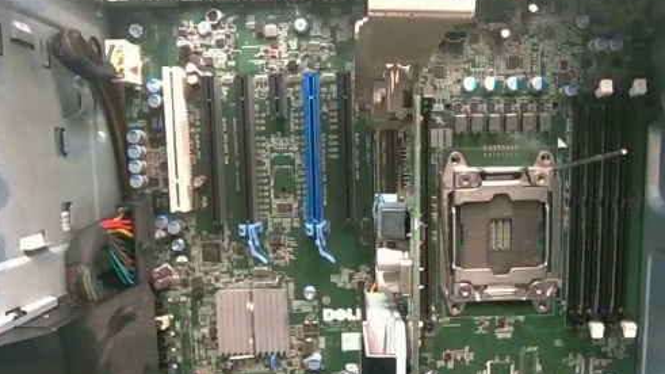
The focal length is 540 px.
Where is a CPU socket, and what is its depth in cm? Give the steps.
Location: (500, 248)
Edge pixels: (499, 167), (499, 301)
Size in pixels = 301 - 167 = 134 px
True size ~ 8.4 cm
Depth = focal length * true size / size in pixels = 540 * 8.4 / 134 = 33.9 cm
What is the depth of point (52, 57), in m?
0.264
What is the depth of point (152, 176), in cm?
33.1
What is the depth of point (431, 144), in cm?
32.8
